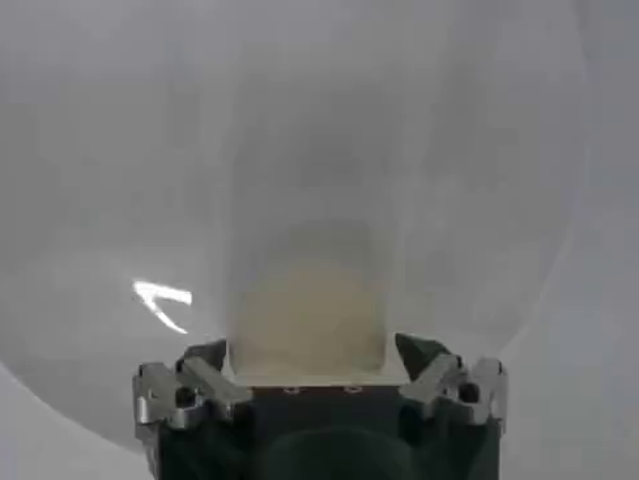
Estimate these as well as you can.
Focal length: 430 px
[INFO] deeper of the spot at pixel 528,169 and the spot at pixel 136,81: The spot at pixel 528,169.
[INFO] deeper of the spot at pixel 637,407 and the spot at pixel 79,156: The spot at pixel 637,407.
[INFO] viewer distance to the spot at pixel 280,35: 199 mm.
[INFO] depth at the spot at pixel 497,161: 224 mm.
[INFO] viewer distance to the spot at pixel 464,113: 217 mm.
